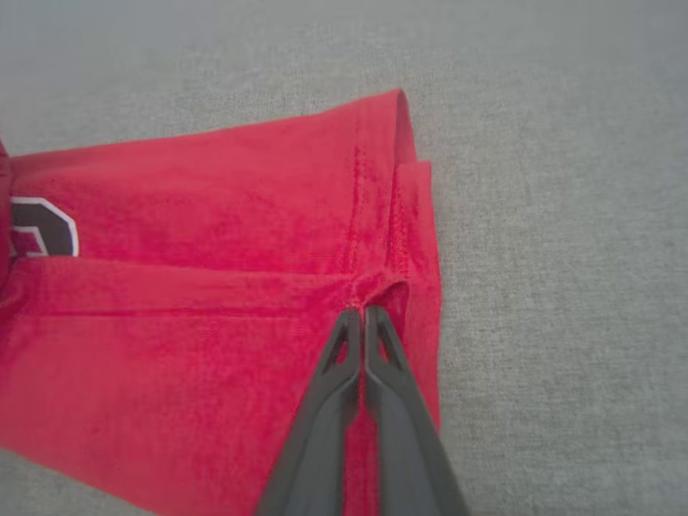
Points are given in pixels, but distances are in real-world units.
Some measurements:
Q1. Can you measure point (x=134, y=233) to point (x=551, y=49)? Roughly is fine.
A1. approximately 20 cm

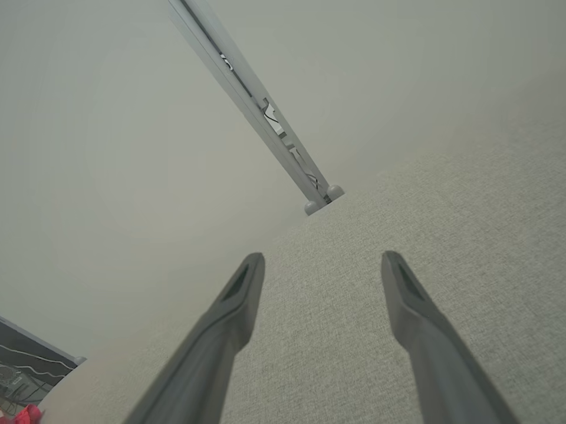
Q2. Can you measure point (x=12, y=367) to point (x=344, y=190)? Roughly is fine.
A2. approximately 157 cm

